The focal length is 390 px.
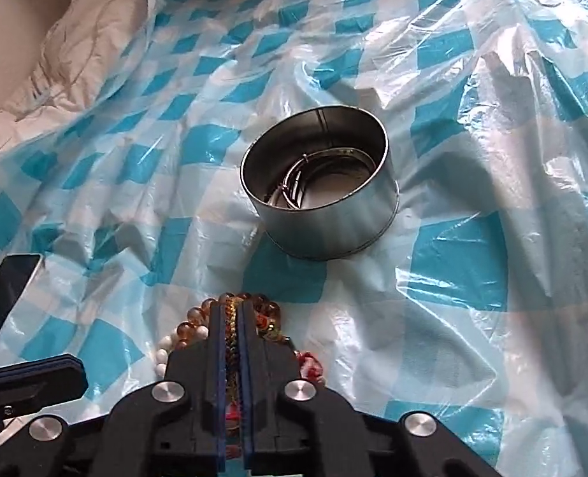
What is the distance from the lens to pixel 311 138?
0.286 m

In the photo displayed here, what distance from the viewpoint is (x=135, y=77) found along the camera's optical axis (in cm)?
59.7

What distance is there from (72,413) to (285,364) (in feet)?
0.589

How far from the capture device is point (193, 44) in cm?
61.0

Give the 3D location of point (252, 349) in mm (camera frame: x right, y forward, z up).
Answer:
(-10, 101, -29)

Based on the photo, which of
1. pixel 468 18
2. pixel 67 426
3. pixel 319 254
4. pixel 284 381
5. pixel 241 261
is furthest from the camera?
pixel 468 18

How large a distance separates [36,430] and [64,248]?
37.3 cm

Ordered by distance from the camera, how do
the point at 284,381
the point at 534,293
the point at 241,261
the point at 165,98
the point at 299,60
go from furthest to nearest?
1. the point at 165,98
2. the point at 299,60
3. the point at 241,261
4. the point at 534,293
5. the point at 284,381

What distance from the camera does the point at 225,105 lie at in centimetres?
39.9

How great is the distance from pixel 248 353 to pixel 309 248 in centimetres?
14.9

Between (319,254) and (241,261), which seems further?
(241,261)

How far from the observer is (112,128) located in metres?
0.514

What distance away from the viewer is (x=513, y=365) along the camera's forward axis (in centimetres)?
15.8

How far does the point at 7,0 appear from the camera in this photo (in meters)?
0.667

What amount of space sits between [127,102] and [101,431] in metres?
0.607

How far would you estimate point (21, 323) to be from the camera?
31.0 cm

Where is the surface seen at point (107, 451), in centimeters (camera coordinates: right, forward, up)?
(-3.2, 5.8, -4.0)

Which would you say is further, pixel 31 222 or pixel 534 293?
pixel 31 222

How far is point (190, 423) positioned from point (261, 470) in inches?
0.72

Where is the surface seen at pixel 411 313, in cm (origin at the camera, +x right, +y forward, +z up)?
(6.1, 19.3, -3.9)

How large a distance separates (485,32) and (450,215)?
0.186 metres

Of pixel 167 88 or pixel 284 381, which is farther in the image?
pixel 167 88

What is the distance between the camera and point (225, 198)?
30.4 centimetres
